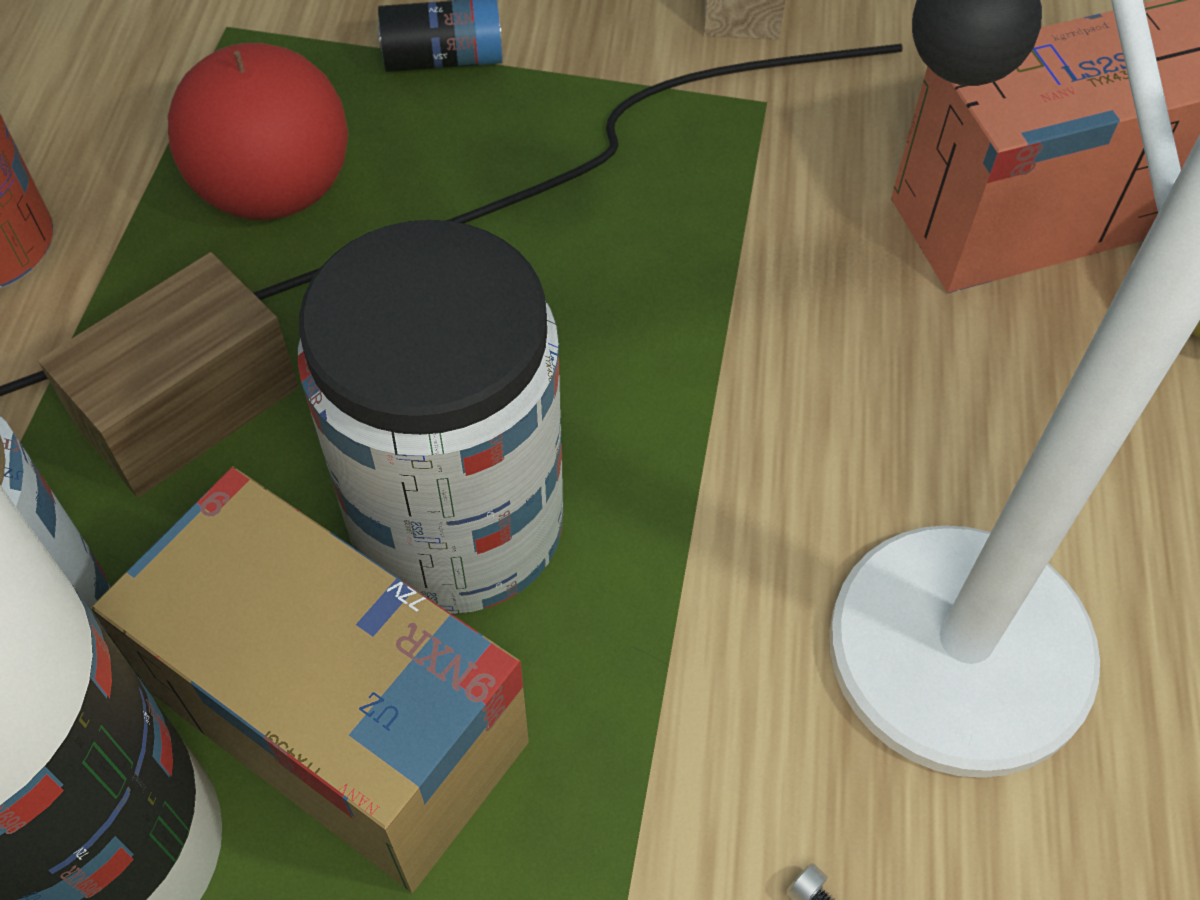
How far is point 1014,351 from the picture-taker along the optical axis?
2.034 feet

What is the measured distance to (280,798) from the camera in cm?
50.5

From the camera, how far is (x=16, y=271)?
0.627 m

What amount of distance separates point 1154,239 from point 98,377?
39.9cm

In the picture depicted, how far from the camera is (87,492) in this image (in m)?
0.574

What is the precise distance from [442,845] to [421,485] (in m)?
0.134

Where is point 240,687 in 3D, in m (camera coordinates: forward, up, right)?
(0.444, -0.078, -0.118)

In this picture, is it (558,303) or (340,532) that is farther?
(558,303)

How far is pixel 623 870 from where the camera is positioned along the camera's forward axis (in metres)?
0.492

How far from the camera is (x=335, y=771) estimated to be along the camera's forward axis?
1.407 ft

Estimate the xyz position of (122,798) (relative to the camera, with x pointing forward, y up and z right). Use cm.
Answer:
(39.9, -10.2, -14.0)

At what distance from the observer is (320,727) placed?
0.437 meters

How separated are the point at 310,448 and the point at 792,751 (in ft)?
0.788

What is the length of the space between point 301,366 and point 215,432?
14.3 cm

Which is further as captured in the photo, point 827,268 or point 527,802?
point 827,268

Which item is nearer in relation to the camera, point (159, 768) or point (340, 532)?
point (159, 768)

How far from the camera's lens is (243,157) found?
0.600 m
